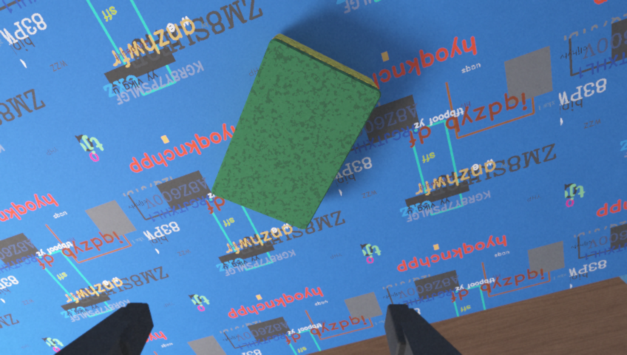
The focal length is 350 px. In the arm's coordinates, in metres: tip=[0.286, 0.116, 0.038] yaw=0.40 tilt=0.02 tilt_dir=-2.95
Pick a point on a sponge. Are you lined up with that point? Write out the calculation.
Sponge: pixel (294, 132)
Spot straight below the gripper: (291, 156)
Offset right in the image ≈ 0.002 m
Offset up in the image ≈ 0.015 m
Image right, in the arm's axes = (cos(yaw), sin(yaw)) = (cos(0.40), sin(0.40)) = (0.921, 0.389)
Image up, in the arm's axes = (-sin(yaw), cos(yaw)) = (-0.389, 0.921)
Move = offset right * image right + offset up * image up = 0.002 * (0.921, 0.389) + 0.015 * (-0.389, 0.921) = (-0.004, 0.015) m
New position = tip + move = (0.286, 0.116) + (-0.004, 0.015) = (0.282, 0.131) m
Length of the move = sqrt((-0.004)^2 + 0.015^2) = 0.016 m
Lined up (within 0.02 m)? 0.016 < 0.02, so yes
